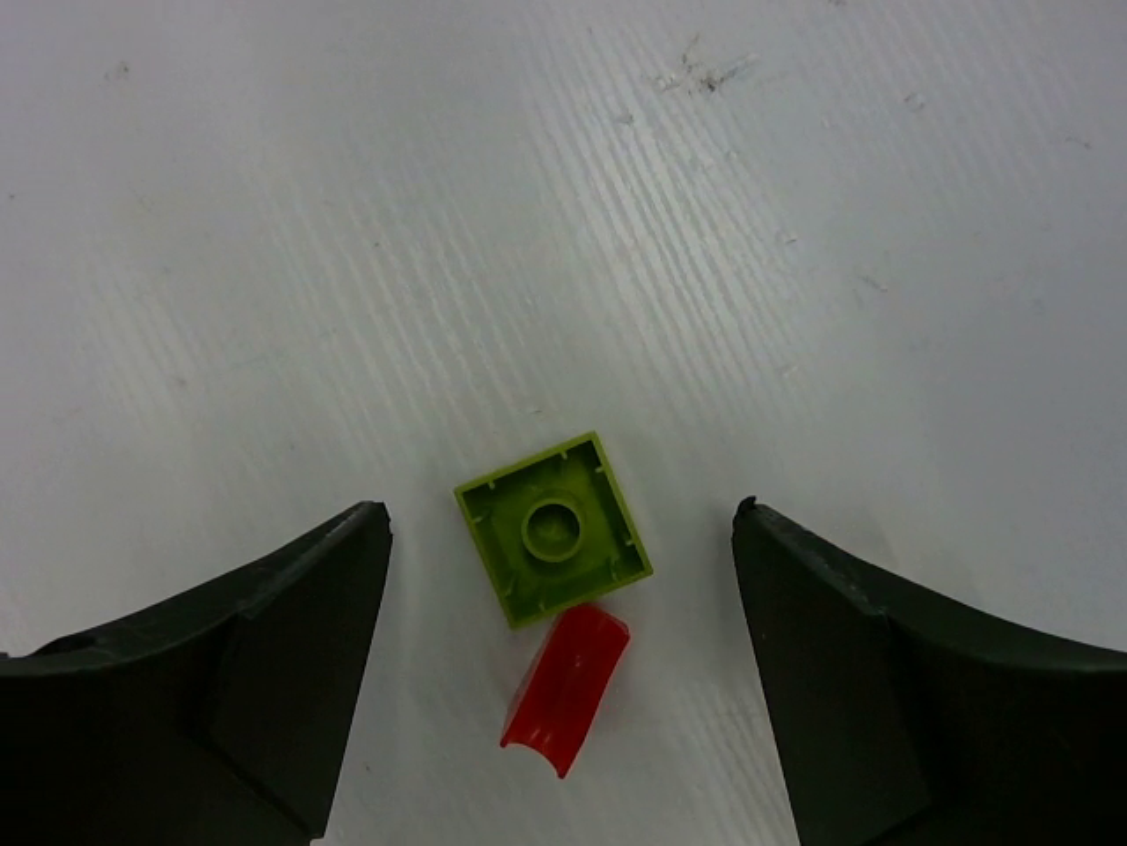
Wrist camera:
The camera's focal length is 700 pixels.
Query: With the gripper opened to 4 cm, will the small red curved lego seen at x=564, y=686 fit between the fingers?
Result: yes
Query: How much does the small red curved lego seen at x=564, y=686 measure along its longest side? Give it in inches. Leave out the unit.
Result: 1.3
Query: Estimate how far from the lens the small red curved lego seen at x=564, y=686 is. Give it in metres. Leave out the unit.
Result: 0.151
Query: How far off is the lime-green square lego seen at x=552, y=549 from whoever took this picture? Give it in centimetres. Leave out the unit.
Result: 14.6
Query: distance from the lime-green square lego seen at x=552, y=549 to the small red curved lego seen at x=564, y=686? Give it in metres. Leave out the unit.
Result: 0.032
